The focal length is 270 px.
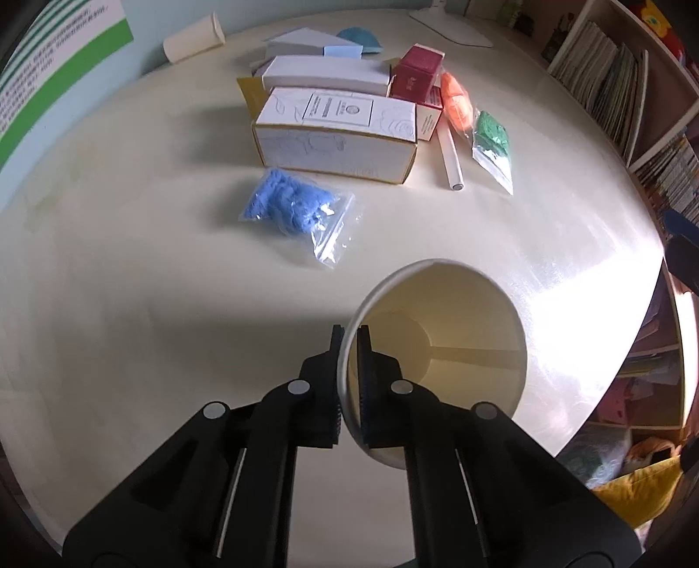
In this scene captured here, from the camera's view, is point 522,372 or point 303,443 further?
point 522,372

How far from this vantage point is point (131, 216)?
190mm

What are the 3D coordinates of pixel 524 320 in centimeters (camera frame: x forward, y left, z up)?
(21.4, -16.6, -3.9)

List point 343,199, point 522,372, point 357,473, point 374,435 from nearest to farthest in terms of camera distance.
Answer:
1. point 374,435
2. point 522,372
3. point 357,473
4. point 343,199

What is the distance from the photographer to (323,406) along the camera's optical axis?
0.076 meters

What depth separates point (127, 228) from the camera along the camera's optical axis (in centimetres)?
18.6

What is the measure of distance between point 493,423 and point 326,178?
0.707ft

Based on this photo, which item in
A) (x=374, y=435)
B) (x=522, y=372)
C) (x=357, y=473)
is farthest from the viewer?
(x=357, y=473)

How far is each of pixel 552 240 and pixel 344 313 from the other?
0.261m

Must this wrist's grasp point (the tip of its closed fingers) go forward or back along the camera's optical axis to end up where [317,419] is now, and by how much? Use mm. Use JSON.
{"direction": "back", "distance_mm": 59}

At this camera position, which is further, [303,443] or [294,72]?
[294,72]

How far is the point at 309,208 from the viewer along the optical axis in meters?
0.201

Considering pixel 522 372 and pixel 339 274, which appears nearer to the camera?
pixel 522 372

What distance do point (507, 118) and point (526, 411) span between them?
0.401 meters

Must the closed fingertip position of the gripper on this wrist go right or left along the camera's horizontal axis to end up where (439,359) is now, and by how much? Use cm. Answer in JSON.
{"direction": "right", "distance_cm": 5.8}

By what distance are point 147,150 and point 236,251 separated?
0.615 ft

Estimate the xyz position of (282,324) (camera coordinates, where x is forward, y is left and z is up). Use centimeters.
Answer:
(18.2, 4.7, -3.2)

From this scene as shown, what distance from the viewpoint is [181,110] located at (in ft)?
0.761

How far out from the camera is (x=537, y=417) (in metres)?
0.189

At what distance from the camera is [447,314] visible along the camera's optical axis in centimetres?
14.7

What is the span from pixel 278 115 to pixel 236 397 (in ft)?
0.709

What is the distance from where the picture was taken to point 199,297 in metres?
0.178

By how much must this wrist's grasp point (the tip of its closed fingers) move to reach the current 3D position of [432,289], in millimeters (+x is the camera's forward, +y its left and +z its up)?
(10, -45, 29)

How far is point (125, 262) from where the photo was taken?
6.95 inches

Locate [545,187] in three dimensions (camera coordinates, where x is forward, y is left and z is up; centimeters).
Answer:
(27.7, -26.2, 12.3)

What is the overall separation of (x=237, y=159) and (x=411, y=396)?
23.7 centimetres

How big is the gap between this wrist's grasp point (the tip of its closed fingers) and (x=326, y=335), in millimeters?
56
